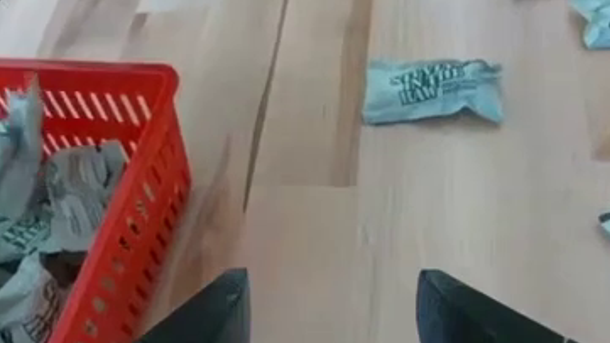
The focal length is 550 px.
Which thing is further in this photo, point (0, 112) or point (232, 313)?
point (0, 112)

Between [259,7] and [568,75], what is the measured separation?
15.1cm

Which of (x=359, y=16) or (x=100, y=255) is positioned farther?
(x=359, y=16)

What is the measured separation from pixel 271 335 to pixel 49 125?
0.423 ft

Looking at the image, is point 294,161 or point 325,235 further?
point 294,161

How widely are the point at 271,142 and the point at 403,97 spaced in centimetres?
5.9

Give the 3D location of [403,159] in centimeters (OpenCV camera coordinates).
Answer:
(3.9, -0.5, 22.1)

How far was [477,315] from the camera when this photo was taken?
8.3 cm

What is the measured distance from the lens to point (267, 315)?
19.5cm

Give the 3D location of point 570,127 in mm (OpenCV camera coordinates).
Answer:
(102, -17, 215)

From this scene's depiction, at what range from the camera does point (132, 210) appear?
0.568 ft

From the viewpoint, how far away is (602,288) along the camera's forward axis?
0.589ft

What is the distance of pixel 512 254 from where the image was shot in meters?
0.191

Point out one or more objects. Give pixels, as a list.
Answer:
- wooden table [450, 261]

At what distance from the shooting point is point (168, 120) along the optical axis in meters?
0.189

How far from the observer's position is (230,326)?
81mm

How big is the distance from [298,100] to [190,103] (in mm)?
52

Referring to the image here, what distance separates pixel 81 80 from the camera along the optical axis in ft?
0.667
